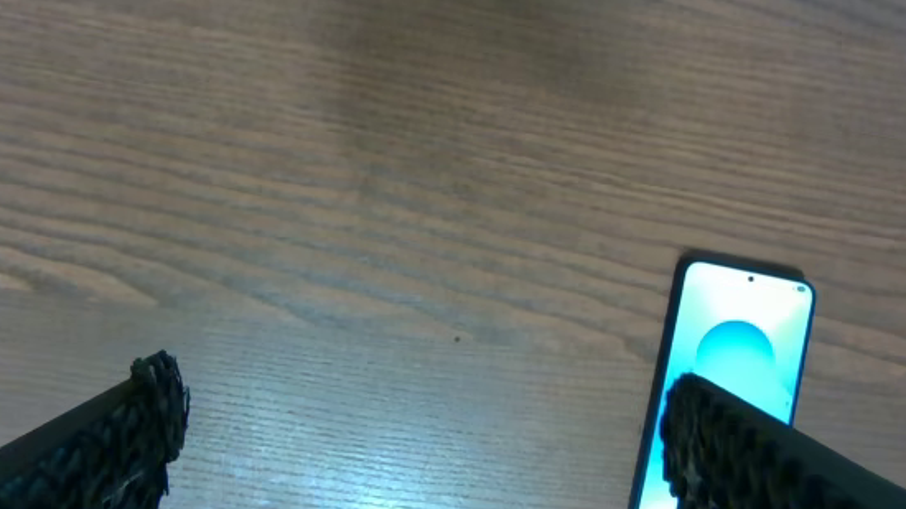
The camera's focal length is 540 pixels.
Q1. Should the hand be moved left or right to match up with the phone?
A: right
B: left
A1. A

